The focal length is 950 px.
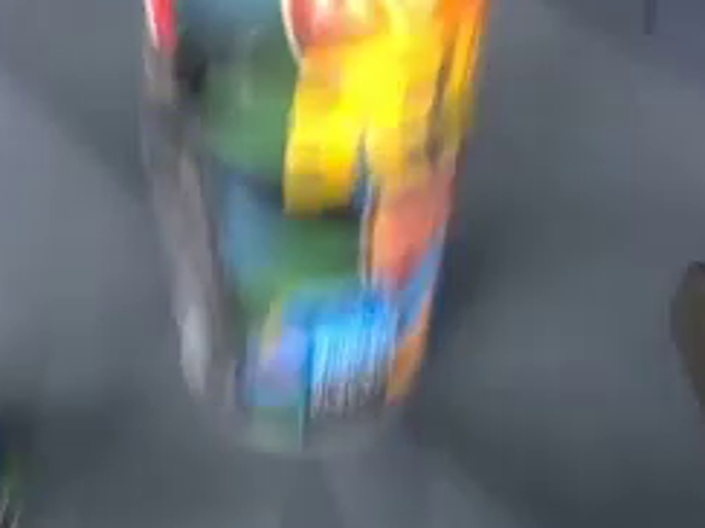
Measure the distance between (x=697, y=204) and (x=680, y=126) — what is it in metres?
0.031

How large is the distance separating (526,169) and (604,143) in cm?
2.9

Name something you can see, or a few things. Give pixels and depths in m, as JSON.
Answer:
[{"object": "blurred can", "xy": [320, 123], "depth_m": 0.152}]

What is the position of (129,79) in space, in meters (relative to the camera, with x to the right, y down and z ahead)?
(-0.079, -0.064, 0.333)

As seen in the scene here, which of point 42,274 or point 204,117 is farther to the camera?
point 42,274

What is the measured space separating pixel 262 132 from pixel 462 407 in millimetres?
138

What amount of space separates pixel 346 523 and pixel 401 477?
0.78 inches

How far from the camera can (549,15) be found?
14.01 inches

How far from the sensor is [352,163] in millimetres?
162

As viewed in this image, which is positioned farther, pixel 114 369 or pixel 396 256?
pixel 114 369

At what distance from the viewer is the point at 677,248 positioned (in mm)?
306

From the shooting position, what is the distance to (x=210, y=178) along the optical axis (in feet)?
0.550

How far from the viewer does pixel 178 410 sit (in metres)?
0.266

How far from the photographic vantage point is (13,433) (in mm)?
260

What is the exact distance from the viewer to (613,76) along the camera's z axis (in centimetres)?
34.2

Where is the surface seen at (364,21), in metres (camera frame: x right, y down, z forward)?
(0.001, -0.033, 0.137)

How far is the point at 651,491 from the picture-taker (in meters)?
0.262

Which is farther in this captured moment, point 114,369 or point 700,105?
point 700,105
